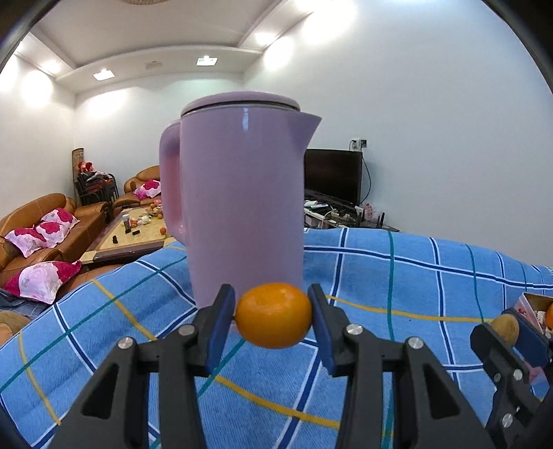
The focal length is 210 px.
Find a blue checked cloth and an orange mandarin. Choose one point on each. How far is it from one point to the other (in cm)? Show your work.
Blue checked cloth: pixel (414, 276), depth ≈ 23.9 cm
Orange mandarin: pixel (274, 314), depth ≈ 9.1 cm
Difference across the image ≈ 19.8 cm
Depth difference = 23.9 - 9.1 = 14.8 cm
Straight-line distance = √(difference across the image² + depth difference²) = √(19.8² + 14.8²) = 24.7 cm
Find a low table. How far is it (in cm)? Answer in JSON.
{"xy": [148, 233], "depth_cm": 135.1}
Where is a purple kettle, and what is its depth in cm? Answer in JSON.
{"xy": [238, 193], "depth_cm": 16.2}
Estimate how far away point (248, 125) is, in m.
0.144
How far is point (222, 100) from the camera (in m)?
0.136
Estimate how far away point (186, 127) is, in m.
0.155
